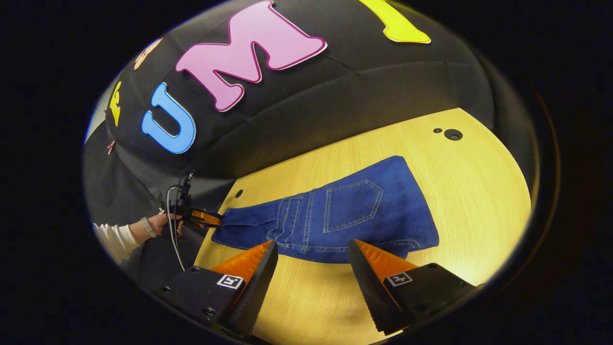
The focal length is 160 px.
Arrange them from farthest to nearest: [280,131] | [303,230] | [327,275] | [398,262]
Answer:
[280,131]
[303,230]
[327,275]
[398,262]

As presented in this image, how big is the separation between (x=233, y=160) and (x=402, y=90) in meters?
0.64

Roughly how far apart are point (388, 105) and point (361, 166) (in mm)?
209

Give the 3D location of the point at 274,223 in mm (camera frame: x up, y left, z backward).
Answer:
(-139, 86, -376)

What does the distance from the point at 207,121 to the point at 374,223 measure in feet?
1.87

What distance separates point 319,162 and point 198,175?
1.919 feet

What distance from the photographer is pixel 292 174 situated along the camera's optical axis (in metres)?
0.52

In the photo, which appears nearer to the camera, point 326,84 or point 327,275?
point 327,275

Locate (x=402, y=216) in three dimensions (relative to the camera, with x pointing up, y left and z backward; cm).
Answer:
(-7.3, -15.3, -20.4)

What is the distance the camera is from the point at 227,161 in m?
0.57

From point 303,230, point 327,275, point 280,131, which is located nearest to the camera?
point 327,275

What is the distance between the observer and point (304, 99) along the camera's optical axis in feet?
1.16

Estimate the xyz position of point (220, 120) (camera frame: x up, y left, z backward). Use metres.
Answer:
(0.203, 0.281, -0.408)

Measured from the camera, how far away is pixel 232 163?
1.899 feet

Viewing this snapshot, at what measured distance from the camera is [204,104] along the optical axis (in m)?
0.35

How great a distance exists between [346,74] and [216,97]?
365mm

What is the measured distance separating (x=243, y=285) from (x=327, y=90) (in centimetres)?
42.1

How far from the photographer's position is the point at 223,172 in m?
0.63

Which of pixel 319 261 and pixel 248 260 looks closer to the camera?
pixel 248 260

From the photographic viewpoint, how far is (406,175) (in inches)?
9.87

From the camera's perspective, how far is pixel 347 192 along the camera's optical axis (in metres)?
0.31

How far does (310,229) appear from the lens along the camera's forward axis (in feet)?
0.98
